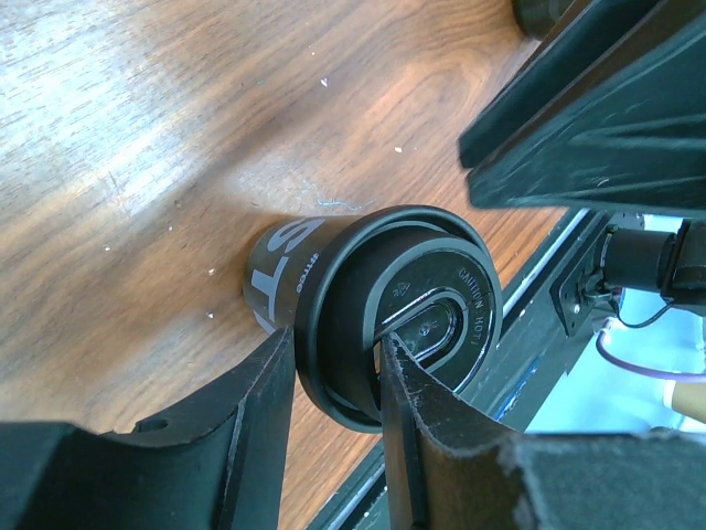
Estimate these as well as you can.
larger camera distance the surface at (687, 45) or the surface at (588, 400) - The surface at (588, 400).
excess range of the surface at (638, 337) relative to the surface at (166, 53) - 15 inches.
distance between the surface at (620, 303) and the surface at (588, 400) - 5 inches.
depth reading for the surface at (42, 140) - 6 inches.
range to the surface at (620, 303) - 18 inches.
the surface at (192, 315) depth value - 8 inches.
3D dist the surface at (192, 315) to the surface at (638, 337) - 23 inches.
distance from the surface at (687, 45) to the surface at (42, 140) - 8 inches.
